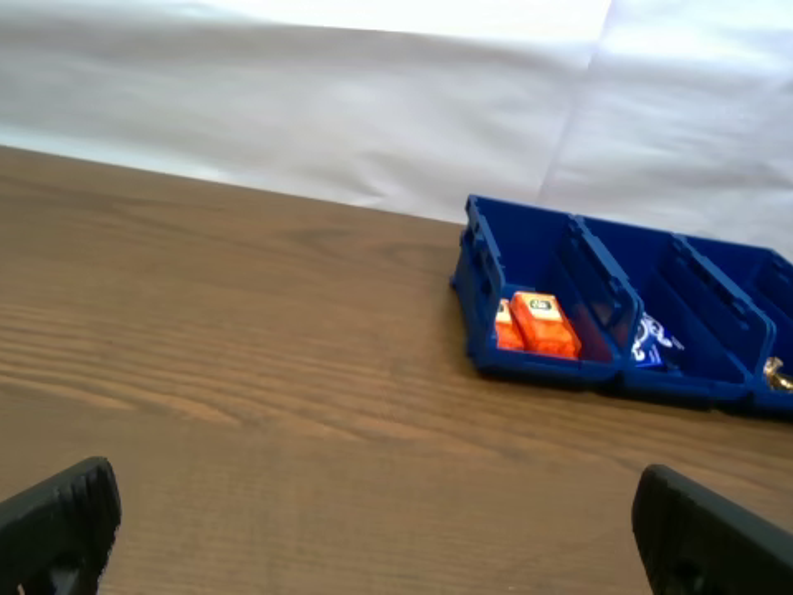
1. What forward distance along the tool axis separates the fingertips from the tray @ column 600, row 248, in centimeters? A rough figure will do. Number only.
33
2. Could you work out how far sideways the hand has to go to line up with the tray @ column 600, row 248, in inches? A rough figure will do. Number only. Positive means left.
-6
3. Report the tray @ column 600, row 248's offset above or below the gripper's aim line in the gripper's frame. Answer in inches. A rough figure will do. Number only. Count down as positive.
3
